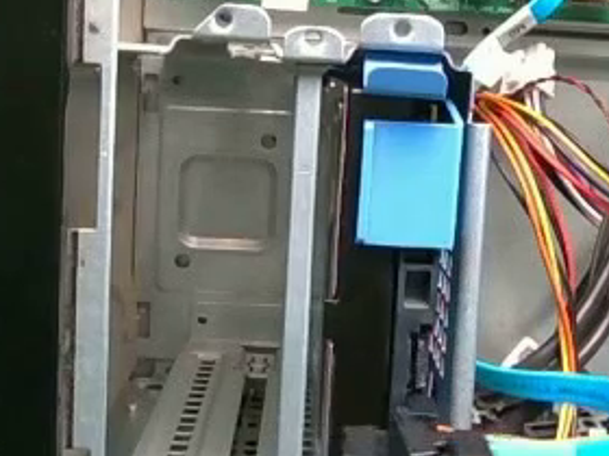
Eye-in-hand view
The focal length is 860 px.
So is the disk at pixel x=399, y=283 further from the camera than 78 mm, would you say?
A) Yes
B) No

A

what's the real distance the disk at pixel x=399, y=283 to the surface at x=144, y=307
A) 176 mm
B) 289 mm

A

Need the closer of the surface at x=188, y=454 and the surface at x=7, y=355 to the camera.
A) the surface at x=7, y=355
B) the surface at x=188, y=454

A

